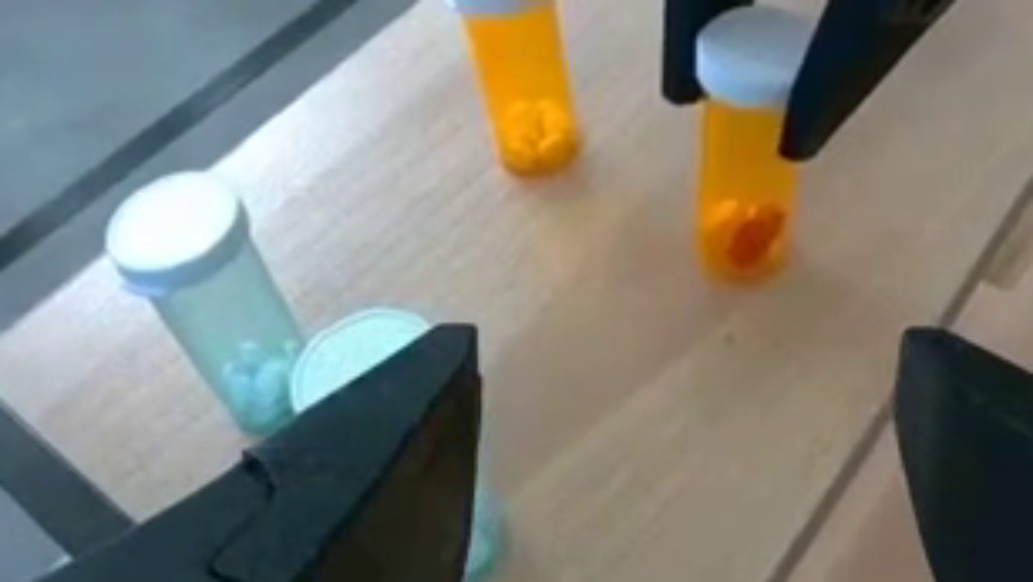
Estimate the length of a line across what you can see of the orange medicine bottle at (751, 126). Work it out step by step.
Actual span: about 6.5 cm
Endpoints: (748, 281), (754, 9)
Apparent span = sqrt((754 - 748)^2 + (281 - 9)^2) = 272 px
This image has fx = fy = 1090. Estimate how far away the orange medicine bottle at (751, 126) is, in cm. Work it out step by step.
Distance = focal length * actual span / apparent span = 1090 * 6.5 / 272 = 26.0 cm
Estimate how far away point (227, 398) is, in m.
0.241
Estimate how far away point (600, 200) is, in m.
0.282
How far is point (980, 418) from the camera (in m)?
0.087
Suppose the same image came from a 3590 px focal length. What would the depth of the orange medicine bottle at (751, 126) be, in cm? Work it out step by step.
Distance = focal length * actual span / apparent span = 3590 * 6.5 / 272 = 85.8 cm
